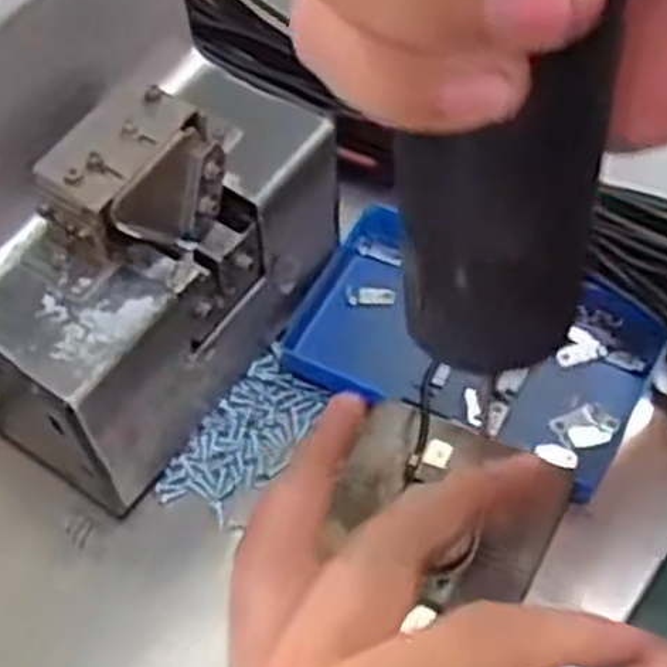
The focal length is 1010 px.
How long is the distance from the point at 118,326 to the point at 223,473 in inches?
3.16

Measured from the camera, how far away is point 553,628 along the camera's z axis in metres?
0.239

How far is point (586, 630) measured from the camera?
242 mm

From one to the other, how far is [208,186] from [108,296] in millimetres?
44

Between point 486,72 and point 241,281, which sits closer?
point 486,72

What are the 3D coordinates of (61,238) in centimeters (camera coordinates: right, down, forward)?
(-8.0, -2.8, 29.3)

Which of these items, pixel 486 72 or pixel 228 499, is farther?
pixel 228 499

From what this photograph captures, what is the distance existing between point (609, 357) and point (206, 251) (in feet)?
0.478

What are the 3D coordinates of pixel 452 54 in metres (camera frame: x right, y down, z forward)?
(0.016, -0.038, 0.145)

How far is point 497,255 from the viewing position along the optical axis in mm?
179

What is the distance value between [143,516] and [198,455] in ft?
0.092

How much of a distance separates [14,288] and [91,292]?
24 millimetres

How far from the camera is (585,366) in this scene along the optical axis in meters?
0.355

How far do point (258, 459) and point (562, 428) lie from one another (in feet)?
0.329

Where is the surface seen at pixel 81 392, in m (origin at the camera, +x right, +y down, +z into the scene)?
(-0.068, 0.016, 0.268)

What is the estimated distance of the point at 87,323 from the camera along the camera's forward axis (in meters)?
0.280

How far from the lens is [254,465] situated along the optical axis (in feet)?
1.116

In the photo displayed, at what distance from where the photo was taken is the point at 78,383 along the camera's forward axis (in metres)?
0.270

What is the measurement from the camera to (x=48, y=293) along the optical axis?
28.6cm

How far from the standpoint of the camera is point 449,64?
0.481 feet
